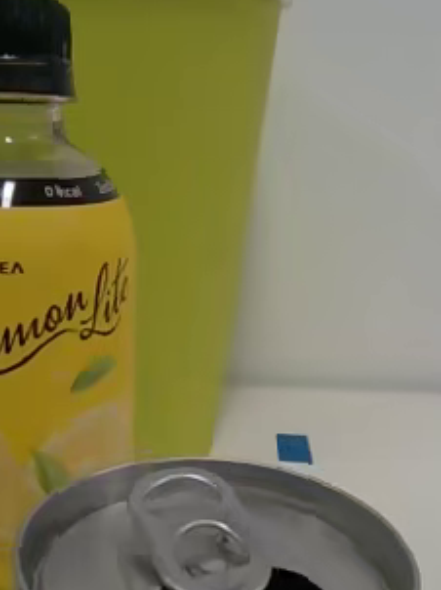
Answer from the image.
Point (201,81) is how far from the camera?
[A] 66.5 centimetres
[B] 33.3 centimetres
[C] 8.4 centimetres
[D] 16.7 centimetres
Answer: B
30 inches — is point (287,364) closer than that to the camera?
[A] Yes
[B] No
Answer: A
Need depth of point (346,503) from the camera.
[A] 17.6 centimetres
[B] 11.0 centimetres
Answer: B
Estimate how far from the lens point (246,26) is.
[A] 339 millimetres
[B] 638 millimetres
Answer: A
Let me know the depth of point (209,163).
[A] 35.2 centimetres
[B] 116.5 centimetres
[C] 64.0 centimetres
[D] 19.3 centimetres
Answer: A
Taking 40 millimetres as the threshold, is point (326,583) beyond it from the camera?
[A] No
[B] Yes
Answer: B
